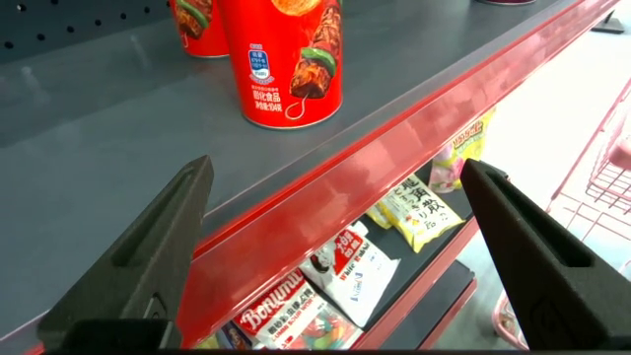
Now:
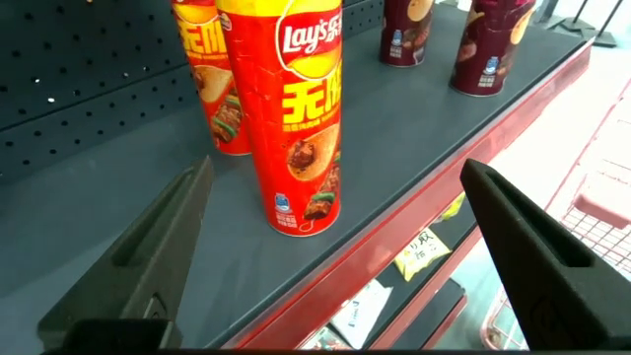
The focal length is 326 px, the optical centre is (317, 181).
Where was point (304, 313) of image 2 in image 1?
[290, 221]
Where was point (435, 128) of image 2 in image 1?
[459, 31]
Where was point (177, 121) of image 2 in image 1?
[142, 33]
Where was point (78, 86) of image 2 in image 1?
out of view
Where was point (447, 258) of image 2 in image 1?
[457, 232]
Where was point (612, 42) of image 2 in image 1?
[620, 29]
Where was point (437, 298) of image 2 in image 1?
[444, 282]
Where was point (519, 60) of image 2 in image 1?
out of view
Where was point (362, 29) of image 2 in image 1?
out of view
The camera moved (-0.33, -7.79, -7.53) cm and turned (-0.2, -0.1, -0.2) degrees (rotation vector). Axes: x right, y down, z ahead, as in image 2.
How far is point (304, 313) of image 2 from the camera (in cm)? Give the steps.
In image 1: (290, 221)
Lens distortion: small
Without the rotation = (290, 221) rotated by (0.2, 0.1, 0.2) degrees = (290, 220)
Parallax in y = 220 - 313 = -93 px
Pixels from centre = 220 - 181 = 39 px
Depth = (focal length * move down - pixels from centre * move ahead) / parallax = (326 * (-7.79) - 39 * (-7.53)) / (-93) = (-2539.54 - (-293.67)) / (-93) = -2245.87 / (-93) = 24.1 cm
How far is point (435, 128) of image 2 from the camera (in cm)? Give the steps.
In image 1: (459, 31)
Lens distortion: small
Without the rotation = (459, 31) rotated by (0.2, 0.1, 0.2) degrees = (460, 30)
Parallax in y = 30 - 128 = -98 px
Pixels from centre = 30 - 181 = -151 px
Depth = (focal length * move down - pixels from centre * move ahead) / parallax = (326 * (-7.79) - (-151) * (-7.53)) / (-98) = (-2539.54 - 1137.03) / (-98) = -3676.57 / (-98) = 37.5 cm
